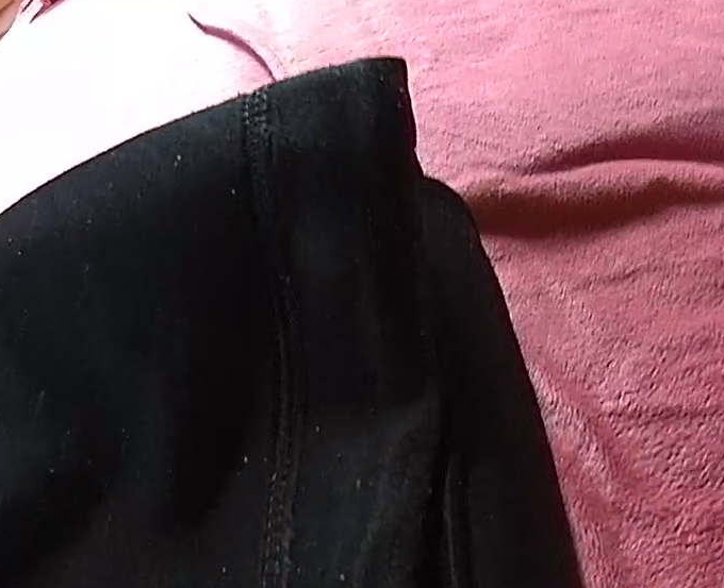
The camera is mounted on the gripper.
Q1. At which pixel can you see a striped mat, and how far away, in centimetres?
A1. I can't see the striped mat here.

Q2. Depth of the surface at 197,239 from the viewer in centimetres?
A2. Approx. 17.3 centimetres.

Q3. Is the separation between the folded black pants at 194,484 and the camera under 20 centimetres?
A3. Yes.

